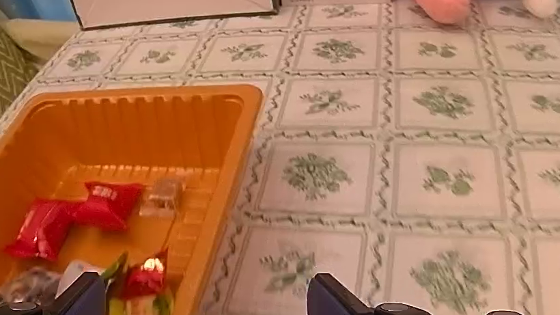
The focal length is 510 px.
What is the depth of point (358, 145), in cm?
39.4
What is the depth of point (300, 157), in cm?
40.0
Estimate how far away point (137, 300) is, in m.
0.32
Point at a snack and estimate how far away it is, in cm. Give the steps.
Pixel: (46, 226)
Edge pixels: (28, 257), (55, 199)
Size in the image = √((55 − 28)² + (257 − 199)²) = 64 px
True size ≈ 5.0 cm
Depth = focal length × true size ÷ size in the image = 510 × 5.0 ÷ 64 = 39.8 cm
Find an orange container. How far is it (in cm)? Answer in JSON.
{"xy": [65, 140], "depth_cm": 44.8}
